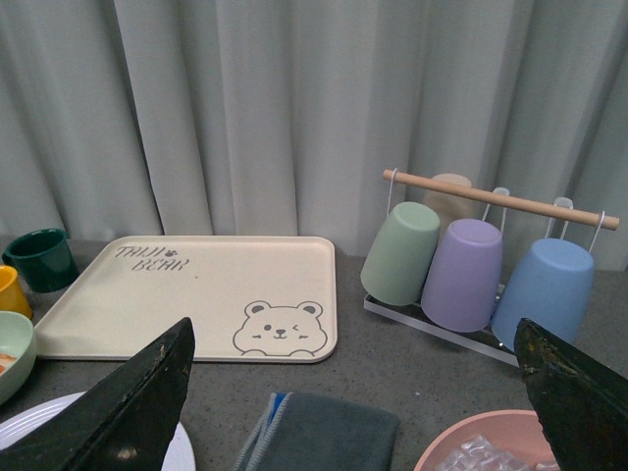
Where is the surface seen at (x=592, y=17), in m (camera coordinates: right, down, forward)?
(0.329, -0.264, 0.459)

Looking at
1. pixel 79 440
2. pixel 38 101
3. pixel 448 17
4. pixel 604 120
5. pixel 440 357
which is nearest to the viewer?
pixel 79 440

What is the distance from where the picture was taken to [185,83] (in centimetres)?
53.9

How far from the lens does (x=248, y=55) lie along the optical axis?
495 millimetres

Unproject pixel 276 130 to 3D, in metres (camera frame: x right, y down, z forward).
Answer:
(-0.054, -0.156, 0.554)

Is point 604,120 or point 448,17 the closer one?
point 448,17

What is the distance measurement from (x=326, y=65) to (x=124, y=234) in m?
0.443

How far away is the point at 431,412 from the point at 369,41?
0.431 meters

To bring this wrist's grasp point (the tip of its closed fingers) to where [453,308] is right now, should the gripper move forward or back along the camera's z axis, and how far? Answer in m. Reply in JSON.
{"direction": "forward", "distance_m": 0.307}

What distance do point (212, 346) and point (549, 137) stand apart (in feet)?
1.743

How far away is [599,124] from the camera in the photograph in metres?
0.541

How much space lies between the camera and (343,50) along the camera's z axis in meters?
0.495

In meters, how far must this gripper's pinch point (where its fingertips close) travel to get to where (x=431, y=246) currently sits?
0.338

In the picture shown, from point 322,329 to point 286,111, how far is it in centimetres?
30.0

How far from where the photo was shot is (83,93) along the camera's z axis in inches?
21.30

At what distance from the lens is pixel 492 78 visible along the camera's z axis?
0.493 meters

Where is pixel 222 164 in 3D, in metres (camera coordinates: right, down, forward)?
(-0.143, -0.118, 0.608)

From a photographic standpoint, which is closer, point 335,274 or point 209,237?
point 335,274

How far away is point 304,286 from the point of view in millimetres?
569

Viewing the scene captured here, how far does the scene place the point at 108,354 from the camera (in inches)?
17.79

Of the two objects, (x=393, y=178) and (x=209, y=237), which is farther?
(x=209, y=237)

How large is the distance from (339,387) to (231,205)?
354mm

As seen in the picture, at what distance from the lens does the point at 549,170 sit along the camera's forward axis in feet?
1.822

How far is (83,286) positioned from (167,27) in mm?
379

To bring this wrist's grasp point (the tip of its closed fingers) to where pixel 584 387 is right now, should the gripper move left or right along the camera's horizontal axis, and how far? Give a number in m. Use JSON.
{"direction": "right", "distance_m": 0.046}

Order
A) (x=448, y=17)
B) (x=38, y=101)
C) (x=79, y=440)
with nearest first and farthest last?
(x=79, y=440) → (x=448, y=17) → (x=38, y=101)

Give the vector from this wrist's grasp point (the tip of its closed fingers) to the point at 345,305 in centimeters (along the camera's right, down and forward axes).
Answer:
(3.5, 6.7, 43.6)
